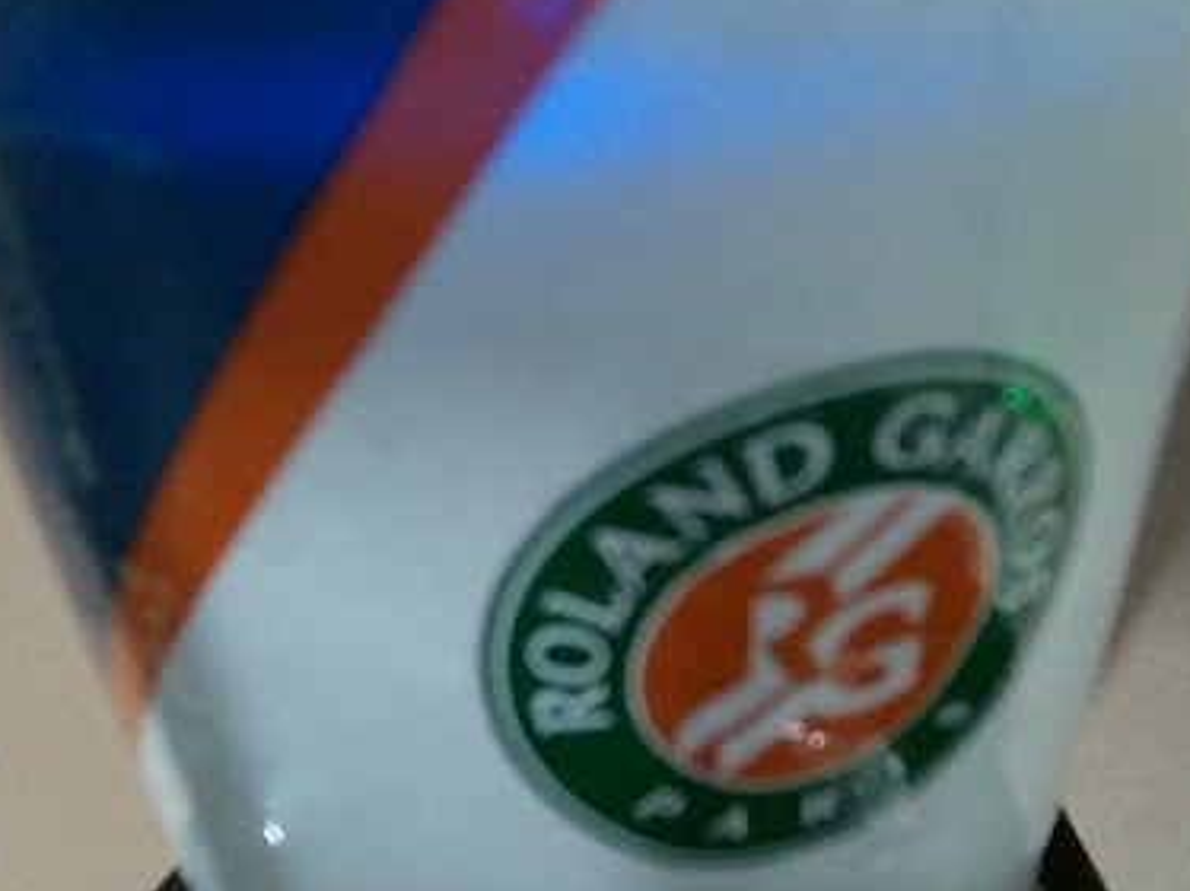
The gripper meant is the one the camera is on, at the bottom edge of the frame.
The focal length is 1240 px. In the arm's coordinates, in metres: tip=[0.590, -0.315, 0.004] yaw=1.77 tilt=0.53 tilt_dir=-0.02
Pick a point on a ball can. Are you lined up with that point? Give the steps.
Ball can: pixel (755, 259)
Spot straight below the gripper: (670, 787)
Error right in the image: about 0.020 m
Error up in the image: about 0.119 m
Image right, in the arm's axes = (cos(yaw), sin(yaw)) = (cos(1.77), sin(1.77)) = (-0.198, 0.980)
Image up, in the arm's axes = (-sin(yaw), cos(yaw)) = (-0.980, -0.198)
Move = error right * image right + error up * image up = 0.020 * (-0.198, 0.980) + 0.119 * (-0.980, -0.198) = (-0.121, -0.004) m
Goal = tip + move = (0.590, -0.315) + (-0.121, -0.004) = (0.469, -0.319) m
Length of the move = sqrt((-0.121)^2 + (-0.004)^2) = 0.121 m
Lined up (within 0.02 m)? 0.121 >= 0.02, so no
